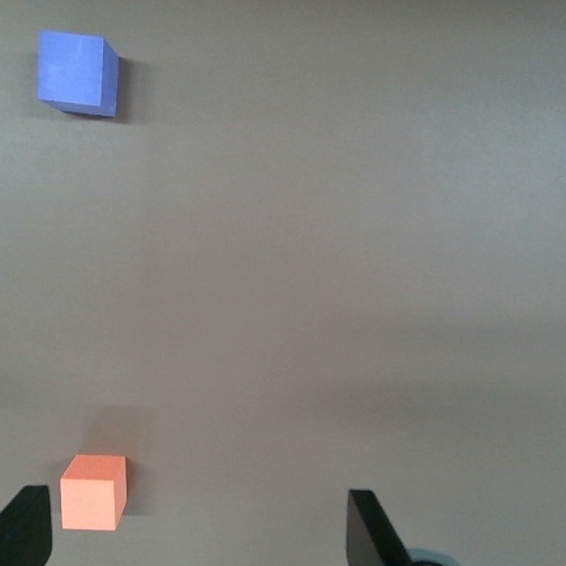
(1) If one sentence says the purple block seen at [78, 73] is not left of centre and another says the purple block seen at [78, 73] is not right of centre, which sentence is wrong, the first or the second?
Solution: the first
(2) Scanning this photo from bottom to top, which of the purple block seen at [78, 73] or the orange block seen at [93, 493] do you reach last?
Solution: the purple block
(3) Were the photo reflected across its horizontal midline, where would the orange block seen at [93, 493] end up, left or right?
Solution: left
